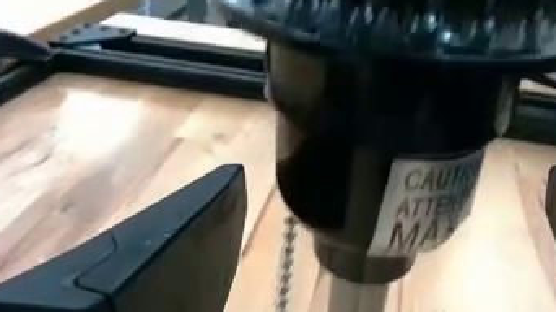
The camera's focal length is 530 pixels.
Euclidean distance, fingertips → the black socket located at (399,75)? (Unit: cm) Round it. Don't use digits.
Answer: Five centimetres
